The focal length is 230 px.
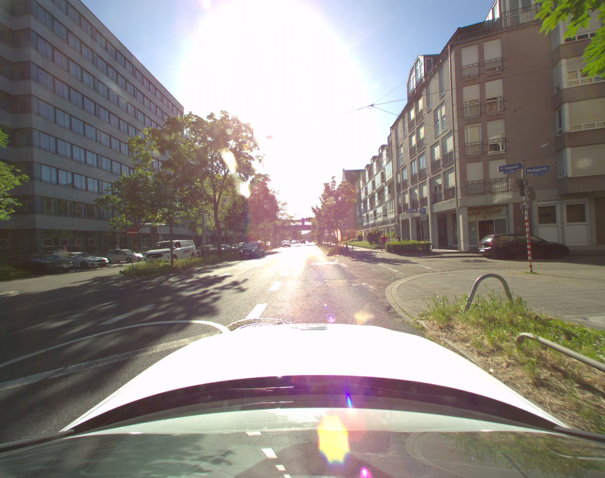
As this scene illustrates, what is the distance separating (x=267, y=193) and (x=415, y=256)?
28.1 m

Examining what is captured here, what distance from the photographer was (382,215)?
37.2m

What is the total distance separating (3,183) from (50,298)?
1283 centimetres

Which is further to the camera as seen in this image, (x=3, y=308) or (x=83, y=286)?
(x=83, y=286)

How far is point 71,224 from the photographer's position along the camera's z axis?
29.1 meters

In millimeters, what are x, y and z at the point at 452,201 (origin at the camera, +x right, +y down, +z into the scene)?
(11416, -2814, 17761)

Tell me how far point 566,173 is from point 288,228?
204 ft

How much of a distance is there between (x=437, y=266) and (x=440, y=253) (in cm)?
751

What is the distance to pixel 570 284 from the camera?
570 centimetres

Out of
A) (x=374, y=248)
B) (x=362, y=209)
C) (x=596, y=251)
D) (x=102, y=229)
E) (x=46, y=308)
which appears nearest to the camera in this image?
(x=46, y=308)

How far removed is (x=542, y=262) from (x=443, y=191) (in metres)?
9.67

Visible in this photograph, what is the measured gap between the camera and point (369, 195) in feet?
146

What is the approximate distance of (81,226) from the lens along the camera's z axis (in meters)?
30.3

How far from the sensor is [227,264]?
54.2ft

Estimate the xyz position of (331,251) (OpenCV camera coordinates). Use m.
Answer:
(2.50, 1.44, 23.24)

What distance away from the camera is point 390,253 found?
62.3 feet

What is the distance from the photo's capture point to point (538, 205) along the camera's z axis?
611 inches

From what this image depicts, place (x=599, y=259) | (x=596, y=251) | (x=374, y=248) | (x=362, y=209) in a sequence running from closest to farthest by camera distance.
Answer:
1. (x=599, y=259)
2. (x=596, y=251)
3. (x=374, y=248)
4. (x=362, y=209)

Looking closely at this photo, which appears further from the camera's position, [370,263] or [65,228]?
[65,228]

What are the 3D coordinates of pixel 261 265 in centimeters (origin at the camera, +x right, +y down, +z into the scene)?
(-269, 165, 1346)

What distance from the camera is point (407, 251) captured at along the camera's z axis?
17.6 metres

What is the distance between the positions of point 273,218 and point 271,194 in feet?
13.9

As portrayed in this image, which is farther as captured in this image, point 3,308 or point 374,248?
point 374,248
